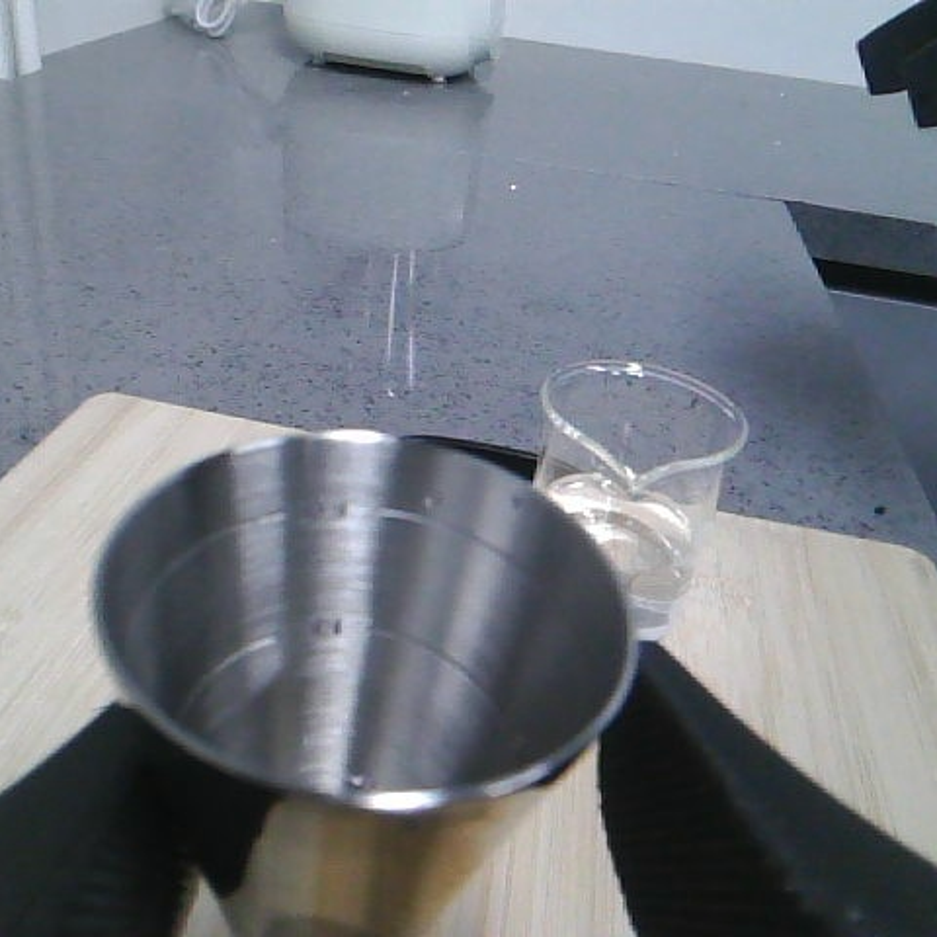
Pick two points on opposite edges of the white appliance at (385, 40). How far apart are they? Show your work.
True size ≈ 19.5 cm
Opposite edges: (295, 40), (498, 40)
Apparent size = 498 − 295 = 203 px
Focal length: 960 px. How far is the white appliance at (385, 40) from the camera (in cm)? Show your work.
Depth = focal length × true size ÷ apparent size = 960 × 19.5 ÷ 203 = 92.2 cm
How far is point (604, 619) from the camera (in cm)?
9.8
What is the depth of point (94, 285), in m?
0.447
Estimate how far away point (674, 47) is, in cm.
120.2
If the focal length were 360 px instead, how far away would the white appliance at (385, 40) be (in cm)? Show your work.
Depth = focal length × true size ÷ apparent size = 360 × 19.5 ÷ 203 = 34.6 cm
